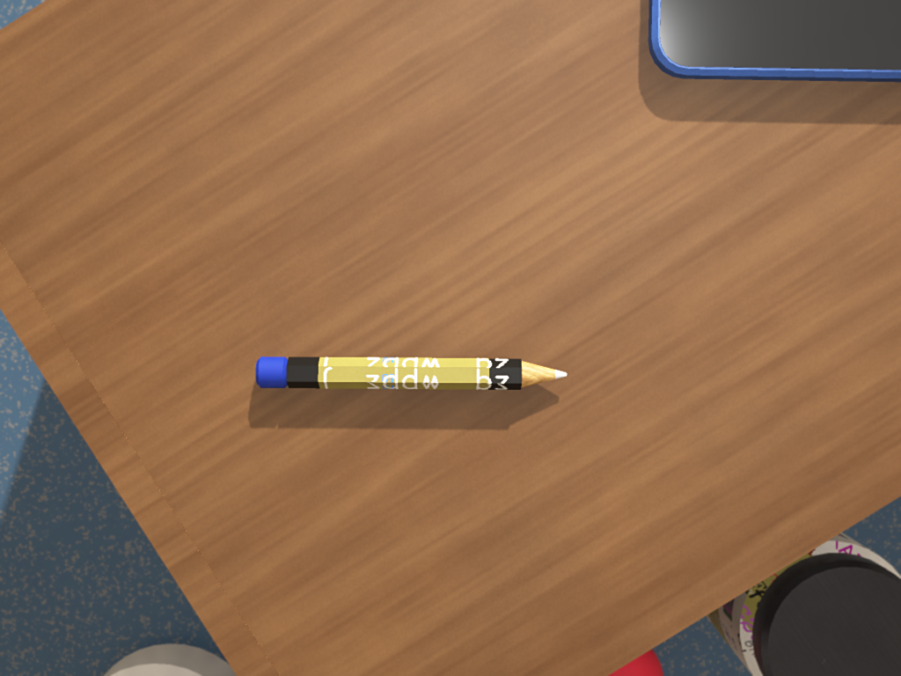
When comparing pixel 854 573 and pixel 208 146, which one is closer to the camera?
pixel 208 146

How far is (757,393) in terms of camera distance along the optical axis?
0.307m

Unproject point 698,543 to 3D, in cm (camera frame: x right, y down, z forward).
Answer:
(7.2, 6.0, 30.9)

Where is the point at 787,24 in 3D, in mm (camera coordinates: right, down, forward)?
(93, -86, 294)

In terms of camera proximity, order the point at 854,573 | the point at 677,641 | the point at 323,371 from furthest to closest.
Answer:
the point at 677,641
the point at 854,573
the point at 323,371

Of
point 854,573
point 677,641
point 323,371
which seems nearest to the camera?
point 323,371

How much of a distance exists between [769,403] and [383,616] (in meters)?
0.128

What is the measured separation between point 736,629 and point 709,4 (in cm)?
23.6

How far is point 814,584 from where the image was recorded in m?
0.382

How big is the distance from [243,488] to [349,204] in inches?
3.44

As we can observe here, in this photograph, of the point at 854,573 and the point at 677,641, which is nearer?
the point at 854,573

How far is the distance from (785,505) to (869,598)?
0.101m

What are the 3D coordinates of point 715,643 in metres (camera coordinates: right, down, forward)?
(0.127, 0.146, 0.510)

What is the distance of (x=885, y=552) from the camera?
1.666 ft

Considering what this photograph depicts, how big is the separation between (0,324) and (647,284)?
334 millimetres

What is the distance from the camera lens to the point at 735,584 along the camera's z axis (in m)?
0.309

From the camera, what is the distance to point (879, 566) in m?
0.383

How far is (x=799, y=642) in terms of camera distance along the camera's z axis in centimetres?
38.3

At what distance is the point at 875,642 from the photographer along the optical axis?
383mm

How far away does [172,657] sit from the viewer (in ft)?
1.603

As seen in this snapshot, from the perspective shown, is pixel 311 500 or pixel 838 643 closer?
pixel 311 500

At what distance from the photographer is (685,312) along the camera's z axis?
1.002 ft
